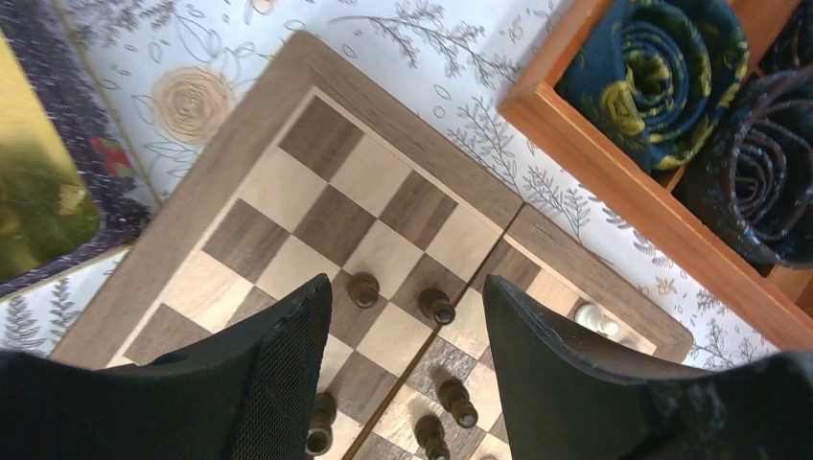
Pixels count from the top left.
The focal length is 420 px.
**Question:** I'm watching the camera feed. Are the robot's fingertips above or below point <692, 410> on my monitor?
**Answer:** Above

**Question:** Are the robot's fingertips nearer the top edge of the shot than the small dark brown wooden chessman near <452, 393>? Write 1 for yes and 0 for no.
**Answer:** 1

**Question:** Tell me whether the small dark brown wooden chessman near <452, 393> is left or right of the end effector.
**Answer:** Right

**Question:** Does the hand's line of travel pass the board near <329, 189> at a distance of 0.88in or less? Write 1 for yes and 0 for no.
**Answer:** 0

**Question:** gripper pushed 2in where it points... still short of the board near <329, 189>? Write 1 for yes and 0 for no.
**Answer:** 1

